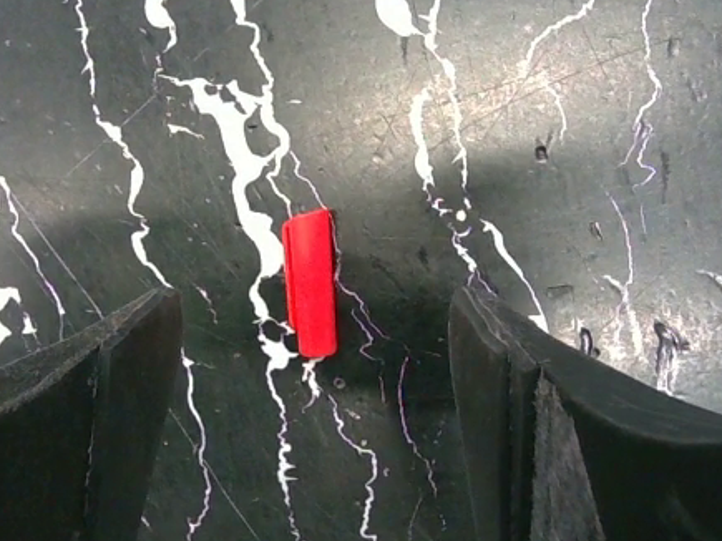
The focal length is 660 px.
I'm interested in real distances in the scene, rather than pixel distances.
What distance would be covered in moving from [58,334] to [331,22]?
5.09 inches

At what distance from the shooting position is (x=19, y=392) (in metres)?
0.084

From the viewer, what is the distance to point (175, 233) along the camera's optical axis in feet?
0.647

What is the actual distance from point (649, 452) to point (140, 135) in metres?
0.174

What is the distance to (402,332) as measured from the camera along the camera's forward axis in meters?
0.193

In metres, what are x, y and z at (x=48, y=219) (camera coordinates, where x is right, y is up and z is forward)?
(-0.098, 0.016, 0.202)

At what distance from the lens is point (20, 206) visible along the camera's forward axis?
0.203 m

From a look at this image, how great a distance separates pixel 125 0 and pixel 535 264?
0.143m

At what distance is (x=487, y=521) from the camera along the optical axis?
4.70 inches

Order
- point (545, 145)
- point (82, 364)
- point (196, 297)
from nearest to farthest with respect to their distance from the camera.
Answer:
point (82, 364) < point (545, 145) < point (196, 297)

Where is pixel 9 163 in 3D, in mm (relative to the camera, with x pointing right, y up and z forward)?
(-111, 34, 201)

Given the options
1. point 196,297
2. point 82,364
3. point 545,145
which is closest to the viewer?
point 82,364

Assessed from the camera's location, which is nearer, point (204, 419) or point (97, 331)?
point (97, 331)

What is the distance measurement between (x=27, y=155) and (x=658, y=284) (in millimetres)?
191

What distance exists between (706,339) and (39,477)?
0.554 ft

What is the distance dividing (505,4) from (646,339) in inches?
3.95

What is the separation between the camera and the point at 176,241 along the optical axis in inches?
7.78

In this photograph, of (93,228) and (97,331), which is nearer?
(97,331)

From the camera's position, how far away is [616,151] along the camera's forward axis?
6.95 inches

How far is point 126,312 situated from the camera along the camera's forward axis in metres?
0.123

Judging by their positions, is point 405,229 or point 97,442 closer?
point 97,442

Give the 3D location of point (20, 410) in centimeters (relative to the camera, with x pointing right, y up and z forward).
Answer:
(-4.0, -1.7, 7.7)

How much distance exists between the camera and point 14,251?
0.674ft
